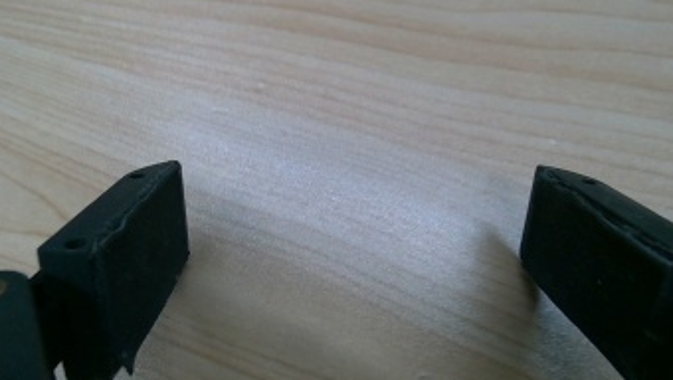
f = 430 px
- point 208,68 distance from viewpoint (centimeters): 12.6
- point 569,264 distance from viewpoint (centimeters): 8.0
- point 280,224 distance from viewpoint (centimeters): 10.7
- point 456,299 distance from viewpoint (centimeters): 10.1
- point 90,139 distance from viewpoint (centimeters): 11.4
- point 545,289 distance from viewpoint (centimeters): 9.6
